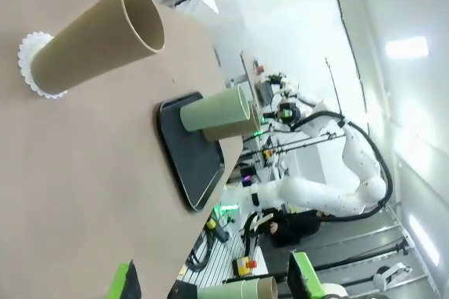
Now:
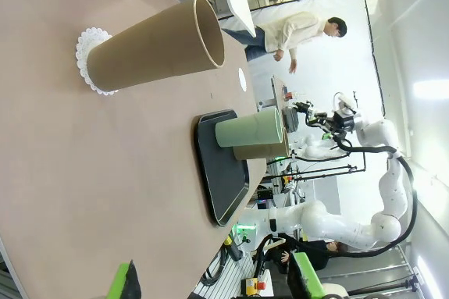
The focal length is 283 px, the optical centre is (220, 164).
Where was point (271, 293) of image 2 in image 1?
[264, 271]
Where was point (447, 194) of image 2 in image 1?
[430, 151]
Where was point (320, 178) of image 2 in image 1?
[301, 148]
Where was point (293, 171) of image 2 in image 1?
[274, 144]
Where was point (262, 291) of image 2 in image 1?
[255, 269]
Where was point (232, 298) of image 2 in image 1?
[223, 281]
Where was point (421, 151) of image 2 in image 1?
[399, 111]
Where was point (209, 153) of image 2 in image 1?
[176, 140]
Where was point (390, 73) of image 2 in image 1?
[361, 37]
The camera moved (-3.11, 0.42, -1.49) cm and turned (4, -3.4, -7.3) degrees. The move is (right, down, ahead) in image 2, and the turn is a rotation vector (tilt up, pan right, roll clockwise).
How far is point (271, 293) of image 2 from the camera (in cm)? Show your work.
Match in image 1: (264, 271)
Lens distortion: too large to triangulate
Depth by eye ≈ 134.6 cm
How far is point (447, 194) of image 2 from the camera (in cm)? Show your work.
Match in image 1: (430, 151)
Lens distortion: too large to triangulate
Depth by eye ≈ 253.4 cm
